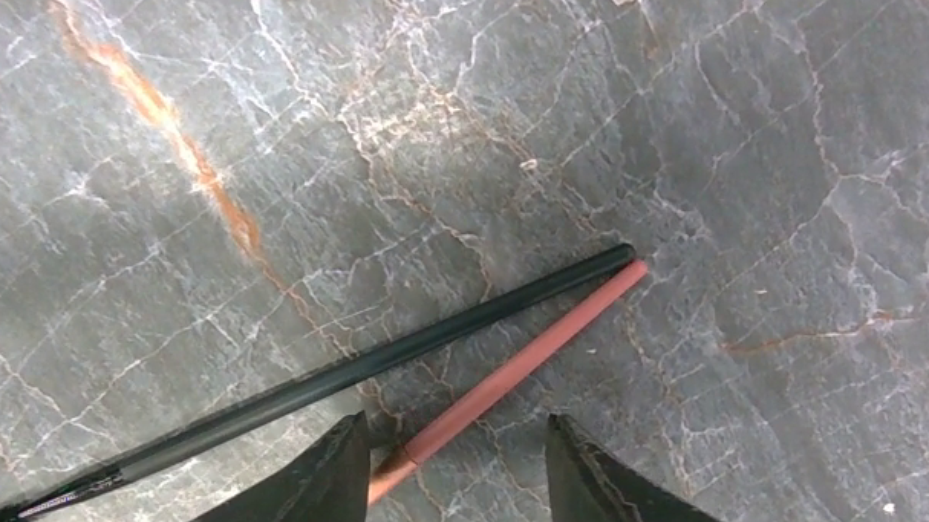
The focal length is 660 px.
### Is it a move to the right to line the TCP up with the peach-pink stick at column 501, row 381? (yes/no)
yes

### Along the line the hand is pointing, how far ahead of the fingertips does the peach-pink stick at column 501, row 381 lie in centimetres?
0.8

